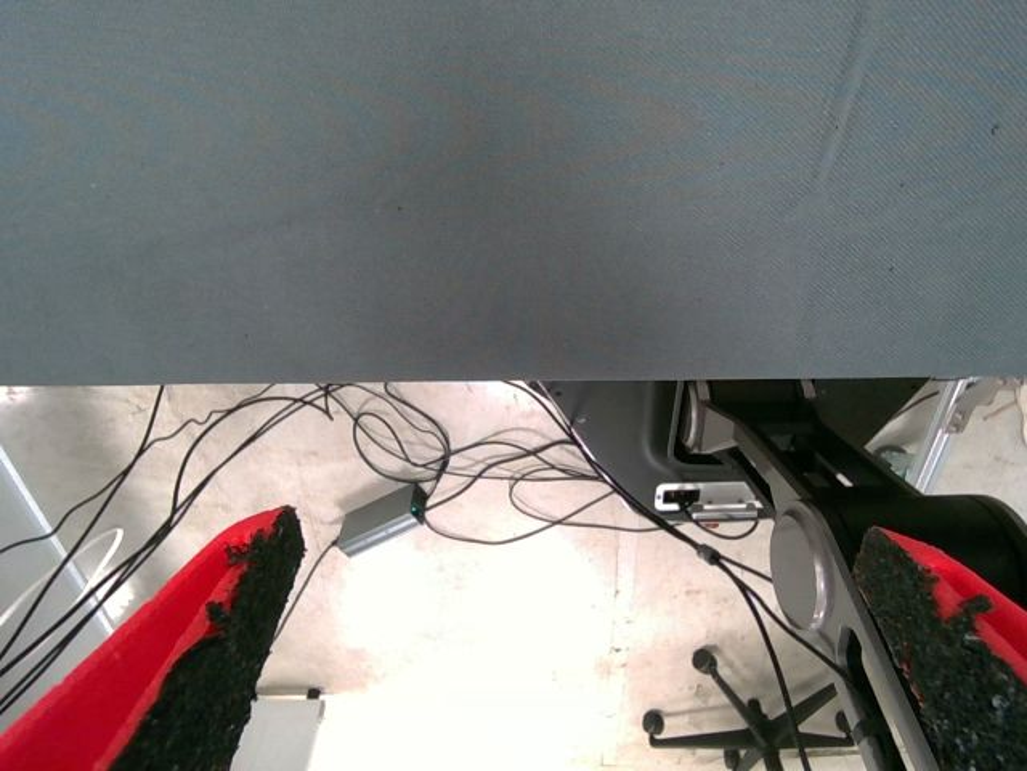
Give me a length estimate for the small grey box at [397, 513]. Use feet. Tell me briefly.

About 0.8 ft, I think.

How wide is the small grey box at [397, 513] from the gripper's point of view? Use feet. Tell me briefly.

About 0.3 ft across.

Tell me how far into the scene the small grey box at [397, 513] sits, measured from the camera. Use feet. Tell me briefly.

4.6 ft.

